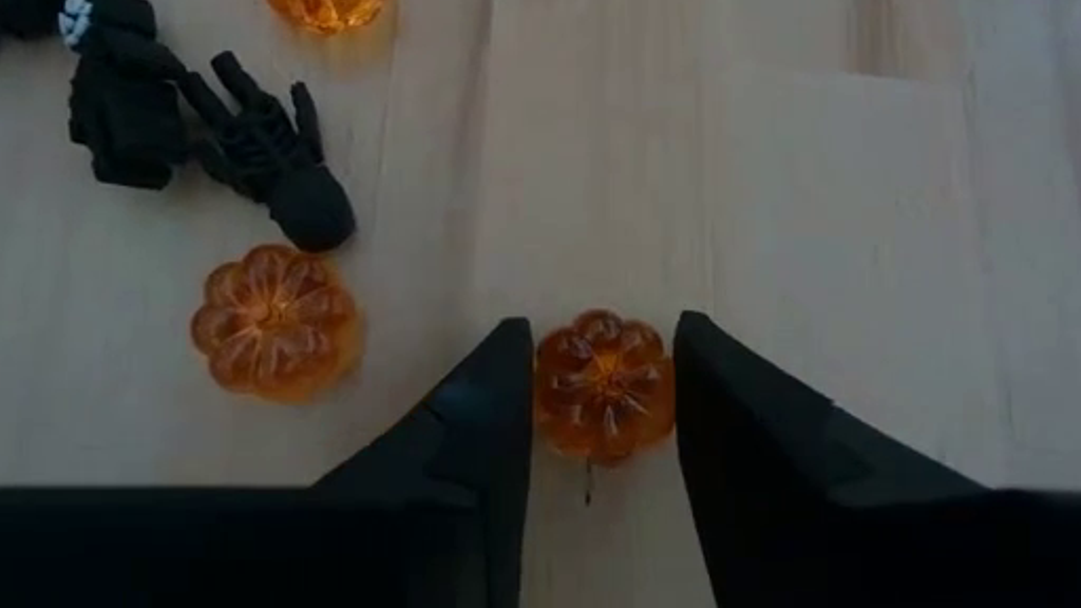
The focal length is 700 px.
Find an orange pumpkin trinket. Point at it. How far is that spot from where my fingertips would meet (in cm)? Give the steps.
Where the fingertips would meet: pixel (591, 350), depth ≈ 10.9 cm
Orange pumpkin trinket: pixel (277, 324), depth ≈ 10.4 cm
Ahead = object depth - fingertip depth = 10.4 - 10.9 = -0.5 cm
Right of the fingertips ≈ -4.7 cm
Down from the fingertips ≈ -0.5 cm
Straight-line distance = √(ahead² + right² + down²) = √((-0.5)² + (-4.7)² + (-0.5)²) = 4.8 cm
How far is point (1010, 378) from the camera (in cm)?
12.0
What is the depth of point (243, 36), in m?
0.119
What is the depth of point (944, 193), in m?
0.128
